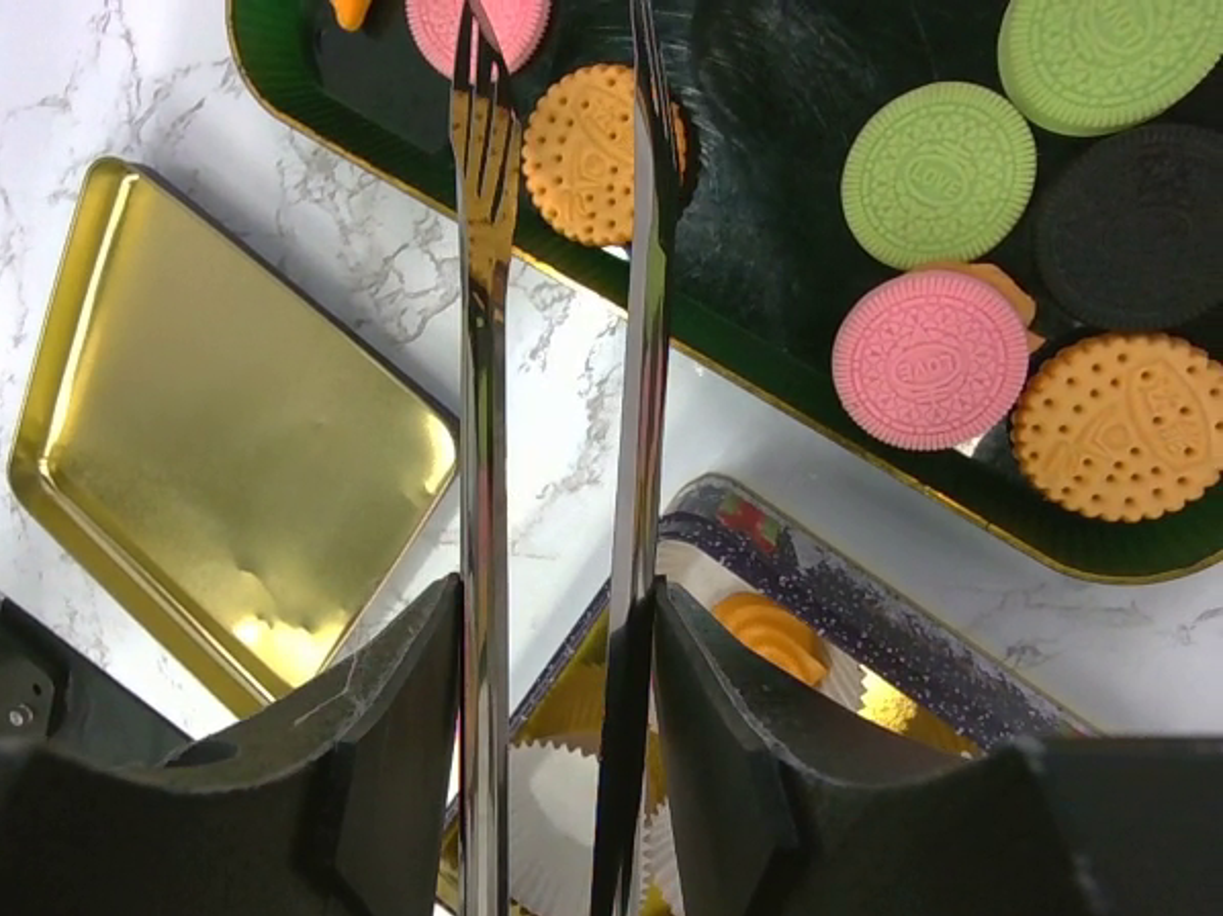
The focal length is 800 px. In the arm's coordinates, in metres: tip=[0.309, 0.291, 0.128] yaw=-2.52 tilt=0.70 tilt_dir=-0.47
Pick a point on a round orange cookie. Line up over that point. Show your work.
Round orange cookie: at (600, 154)
Spot straight below the gripper: (676, 484)
Gap right in the picture ≈ -0.024 m
Gap up in the picture ≈ 0.092 m
Picture right, in the arm's axes = (cos(yaw), sin(yaw)) = (cos(-2.52), sin(-2.52)) = (-0.813, -0.582)
Picture up, in the arm's axes = (-sin(yaw), cos(yaw)) = (0.582, -0.813)
Move = gap right × picture right + gap up × picture up = -0.024 × (-0.813, -0.582) + 0.092 × (0.582, -0.813) = (0.073, -0.061) m
Target = tip + move = (0.309, 0.291) + (0.073, -0.061) = (0.382, 0.230) m
Distance to move = √(0.073² + (-0.061)²) = 0.095 m
Lined up to begin with (within 0.02 m)? 0.095 ≥ 0.02, so no
